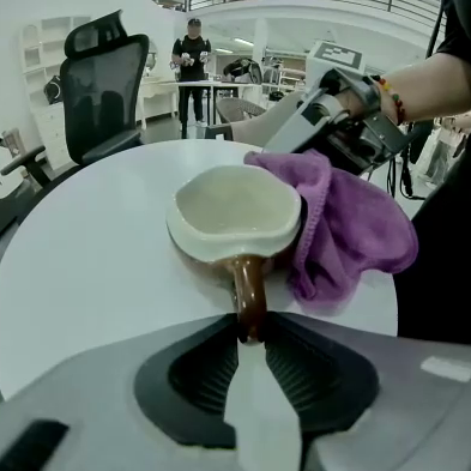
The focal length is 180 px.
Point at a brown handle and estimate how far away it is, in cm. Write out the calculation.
Position in the image: (247, 297)
Endpoints: (235, 299), (265, 297)
Size in pixels = √((265 − 235)² + (299 − 297)²) = 30 px
Real size ≈ 1.7 cm
Depth = focal length × real size / size in pixels = 180 × 1.7 / 30 = 10.2 cm
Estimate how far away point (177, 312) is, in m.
0.136
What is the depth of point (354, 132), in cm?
16.4
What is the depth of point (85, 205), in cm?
20.3
